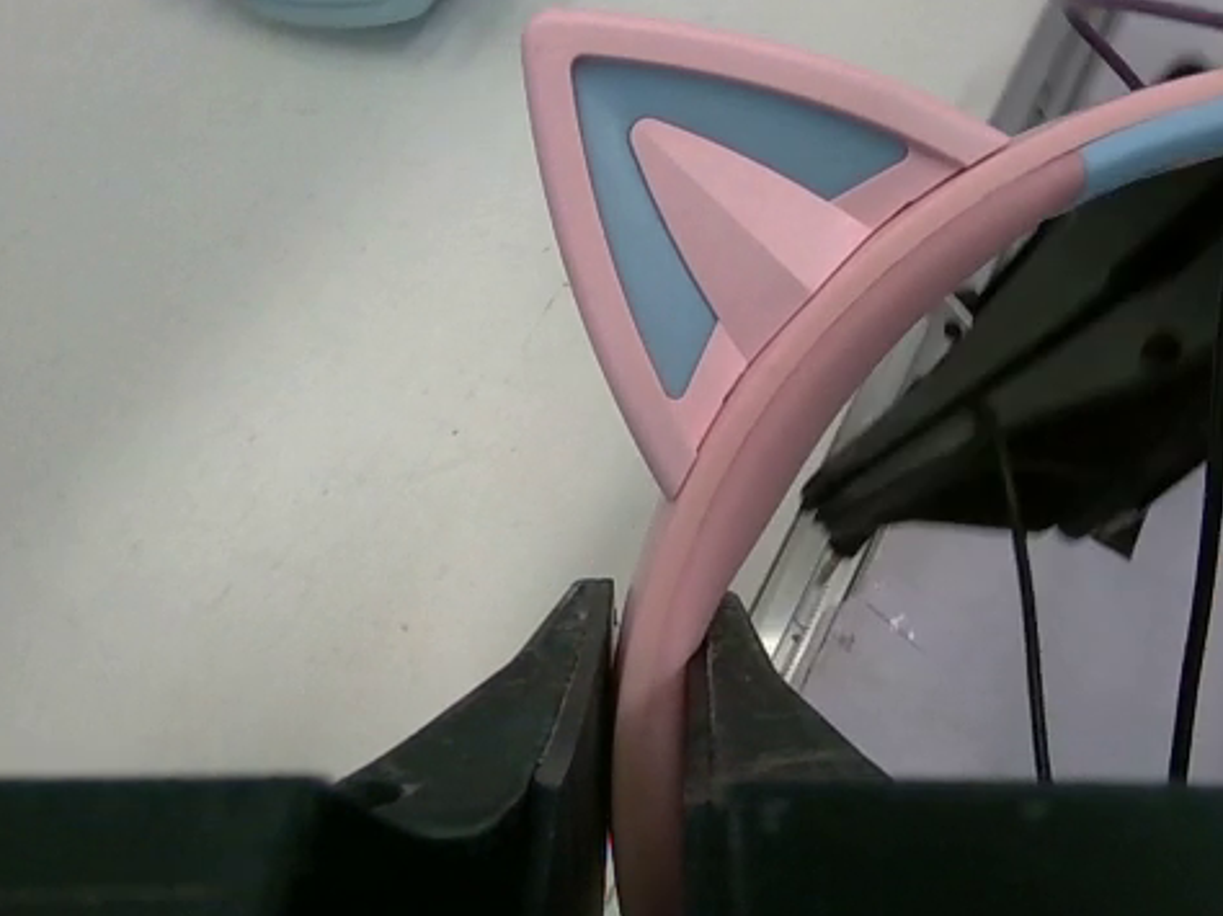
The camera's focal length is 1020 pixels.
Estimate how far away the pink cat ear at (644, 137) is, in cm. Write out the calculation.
Actual size ≈ 4.3 cm
Edge pixels: (530, 30), (811, 293)
Apparent size = √((811 − 530)² + (293 − 30)²) = 385 px
Distance = focal length × actual size ÷ apparent size = 1020 × 4.3 ÷ 385 = 11.4 cm
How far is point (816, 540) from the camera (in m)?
0.494
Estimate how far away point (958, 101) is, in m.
0.580
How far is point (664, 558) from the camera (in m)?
0.112
